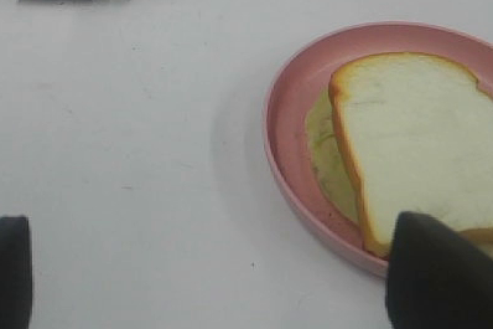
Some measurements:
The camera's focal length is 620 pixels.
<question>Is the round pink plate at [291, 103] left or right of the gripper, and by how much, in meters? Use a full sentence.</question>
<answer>The side-to-side move that centers the gripper on the round pink plate at [291, 103] is 0.065 meters to the right.</answer>
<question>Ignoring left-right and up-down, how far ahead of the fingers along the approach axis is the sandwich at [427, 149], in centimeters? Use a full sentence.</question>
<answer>Along where the gripper points, the separation between its tips and the sandwich at [427, 149] is 23.3 centimeters.</answer>
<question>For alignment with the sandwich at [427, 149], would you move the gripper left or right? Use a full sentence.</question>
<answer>The sandwich at [427, 149] lies to the gripper's right.</answer>
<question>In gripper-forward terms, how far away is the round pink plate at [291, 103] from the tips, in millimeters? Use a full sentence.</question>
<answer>The along-axis distance from the fingertips to the round pink plate at [291, 103] works out to 312 millimeters.</answer>
